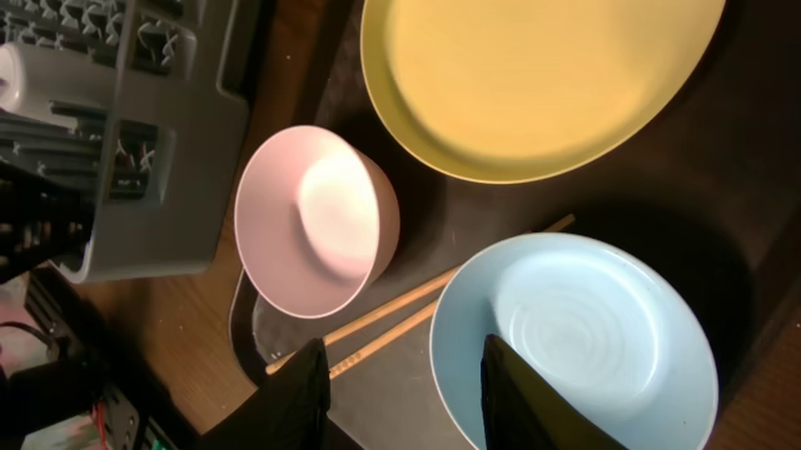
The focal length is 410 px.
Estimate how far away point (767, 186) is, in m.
0.179
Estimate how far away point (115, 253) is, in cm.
30.2
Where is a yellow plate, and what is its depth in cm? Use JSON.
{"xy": [518, 83], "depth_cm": 22.9}
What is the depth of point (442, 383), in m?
0.209
